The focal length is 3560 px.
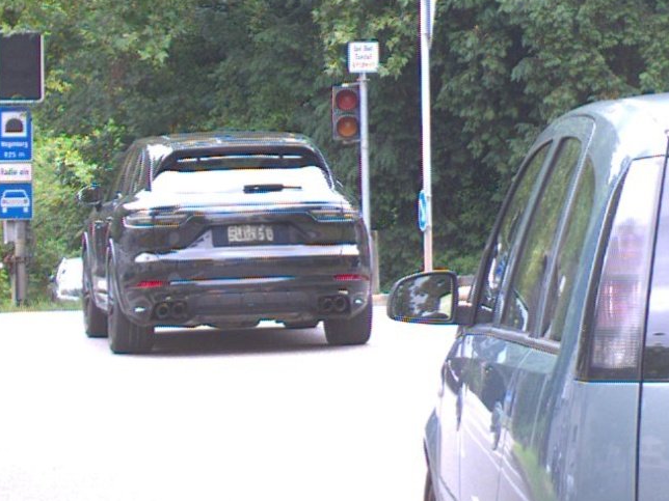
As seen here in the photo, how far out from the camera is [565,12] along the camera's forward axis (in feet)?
154

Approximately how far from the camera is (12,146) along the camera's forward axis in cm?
6520

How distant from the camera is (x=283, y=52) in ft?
175

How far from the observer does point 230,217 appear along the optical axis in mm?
25868

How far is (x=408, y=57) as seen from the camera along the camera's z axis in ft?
160

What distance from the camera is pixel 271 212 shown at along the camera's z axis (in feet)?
84.7

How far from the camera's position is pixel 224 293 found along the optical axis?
2589cm

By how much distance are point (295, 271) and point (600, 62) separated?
22.1 m

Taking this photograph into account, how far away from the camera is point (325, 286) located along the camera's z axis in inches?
1017

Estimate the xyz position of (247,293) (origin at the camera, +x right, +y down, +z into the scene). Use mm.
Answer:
(-626, 304, 25791)

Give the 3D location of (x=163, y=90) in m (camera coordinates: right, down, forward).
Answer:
(-2.61, -2.43, 54.42)

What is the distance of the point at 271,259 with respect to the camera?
2583 cm

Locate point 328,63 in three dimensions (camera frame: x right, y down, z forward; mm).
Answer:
(-86, -2695, 51507)
